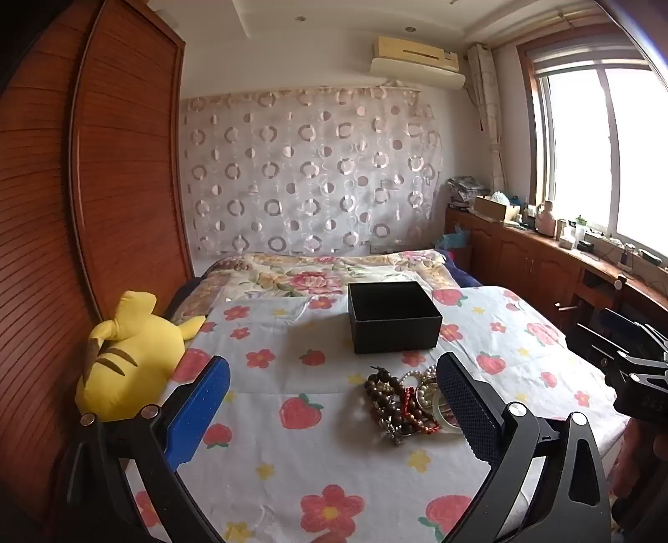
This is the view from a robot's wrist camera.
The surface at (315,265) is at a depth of 148.0 cm.
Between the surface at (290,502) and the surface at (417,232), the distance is 234.9 cm.
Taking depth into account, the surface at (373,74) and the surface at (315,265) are 178.1 cm apart.
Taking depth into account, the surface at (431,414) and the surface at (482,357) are 15.1 cm apart.
